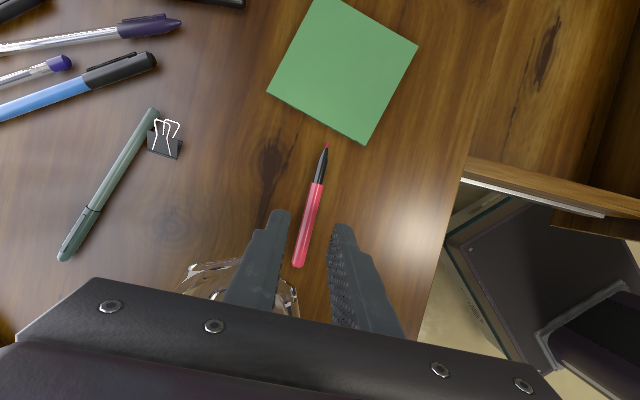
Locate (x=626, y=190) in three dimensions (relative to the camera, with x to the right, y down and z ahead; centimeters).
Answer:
(30.6, -0.9, 30.3)

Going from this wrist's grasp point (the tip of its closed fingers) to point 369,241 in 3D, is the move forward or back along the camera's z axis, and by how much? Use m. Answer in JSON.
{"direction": "forward", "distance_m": 0.042}

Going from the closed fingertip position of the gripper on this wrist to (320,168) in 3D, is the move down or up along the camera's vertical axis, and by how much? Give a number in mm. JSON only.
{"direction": "up", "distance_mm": 43}

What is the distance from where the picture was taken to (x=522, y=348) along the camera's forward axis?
796 mm

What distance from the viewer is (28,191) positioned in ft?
0.691

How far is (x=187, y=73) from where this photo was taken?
211mm

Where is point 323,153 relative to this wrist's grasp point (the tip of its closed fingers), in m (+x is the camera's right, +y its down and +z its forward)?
(0.009, -0.054, 0.029)

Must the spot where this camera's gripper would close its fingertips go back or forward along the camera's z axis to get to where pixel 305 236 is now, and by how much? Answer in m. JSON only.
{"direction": "forward", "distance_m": 0.030}

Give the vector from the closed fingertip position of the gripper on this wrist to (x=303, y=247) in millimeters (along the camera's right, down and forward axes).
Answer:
(-5, 12, 30)

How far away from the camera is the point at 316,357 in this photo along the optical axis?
0.204ft

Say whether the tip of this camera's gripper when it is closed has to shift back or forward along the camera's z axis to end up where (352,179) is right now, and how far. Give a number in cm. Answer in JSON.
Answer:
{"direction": "forward", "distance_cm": 3.8}

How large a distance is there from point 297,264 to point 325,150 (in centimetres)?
8.3

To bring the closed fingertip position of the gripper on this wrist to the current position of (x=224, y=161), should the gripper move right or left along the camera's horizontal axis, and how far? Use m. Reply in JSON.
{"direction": "left", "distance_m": 0.061}

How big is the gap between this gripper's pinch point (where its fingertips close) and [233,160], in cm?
8.1

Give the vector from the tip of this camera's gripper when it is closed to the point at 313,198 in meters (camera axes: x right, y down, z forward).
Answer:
(0.002, -0.022, 0.028)

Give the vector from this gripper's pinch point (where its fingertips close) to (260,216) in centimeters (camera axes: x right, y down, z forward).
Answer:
(-3.6, -0.9, 3.6)

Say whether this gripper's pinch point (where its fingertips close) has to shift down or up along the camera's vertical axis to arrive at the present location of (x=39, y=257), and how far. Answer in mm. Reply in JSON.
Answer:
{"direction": "down", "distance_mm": 19}

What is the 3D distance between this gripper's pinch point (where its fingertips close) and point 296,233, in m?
0.040
